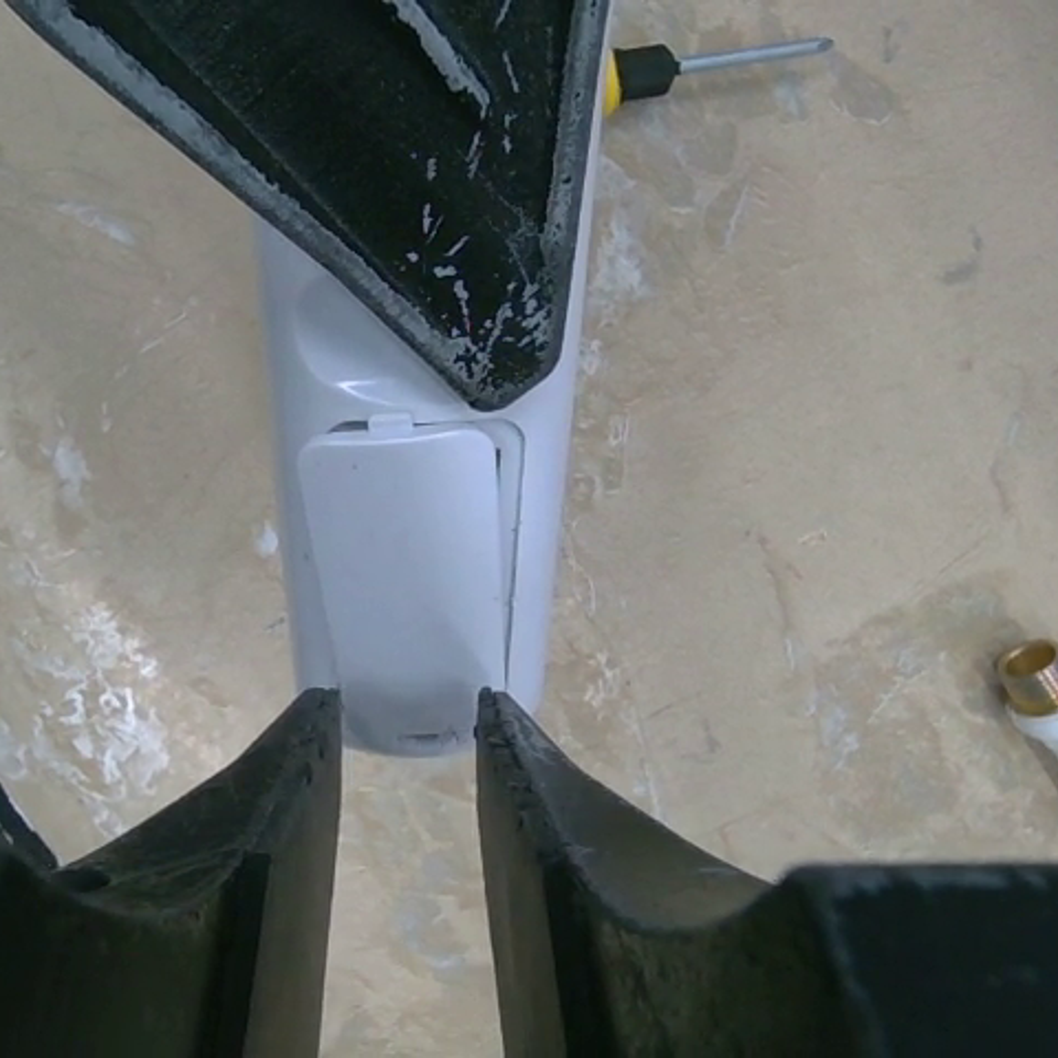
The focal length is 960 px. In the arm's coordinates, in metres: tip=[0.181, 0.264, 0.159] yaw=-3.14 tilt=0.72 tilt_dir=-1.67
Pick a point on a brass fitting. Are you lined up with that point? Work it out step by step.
Brass fitting: pixel (1043, 677)
Where the gripper would land if lowered vertically: (409, 711)
Offset right in the picture ≈ 0.204 m
Offset up in the picture ≈ -0.028 m (as if seen from straight overhead; perspective puts the point's pixel above the landing spot)
Picture right, in the arm's axes = (cos(yaw), sin(yaw)) = (cos(-3.14), sin(-3.14)) = (-1.000, -0.002)
Picture up, in the arm's axes = (-sin(yaw), cos(yaw)) = (0.002, -1.000)
Move = offset right * picture right + offset up * picture up = 0.204 * (-1.000, -0.002) + (-0.028) * (0.002, -1.000) = (-0.204, 0.028) m
Target = tip + move = (0.181, 0.264) + (-0.204, 0.028) = (-0.023, 0.292) m
Distance to move = sqrt((-0.204)^2 + 0.028^2) = 0.206 m
Lined up (within 0.02 m)? 0.206 >= 0.02, so no
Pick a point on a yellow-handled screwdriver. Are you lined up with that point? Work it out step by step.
Yellow-handled screwdriver: pixel (646, 67)
Where the gripper would land if lowered vertically: (409, 711)
Offset right in the picture ≈ 0.075 m
Offset up in the picture ≈ 0.146 m
Picture right, in the arm's axes = (cos(yaw), sin(yaw)) = (cos(-3.14), sin(-3.14)) = (-1.000, -0.002)
Picture up, in the arm's axes = (-sin(yaw), cos(yaw)) = (0.002, -1.000)
Move = offset right * picture right + offset up * picture up = 0.075 * (-1.000, -0.002) + 0.146 * (0.002, -1.000) = (-0.075, -0.146) m
Target = tip + move = (0.181, 0.264) + (-0.075, -0.146) = (0.106, 0.118) m
Distance to move = sqrt((-0.075)^2 + (-0.146)^2) = 0.164 m
Lined up (within 0.02 m)? 0.164 >= 0.02, so no
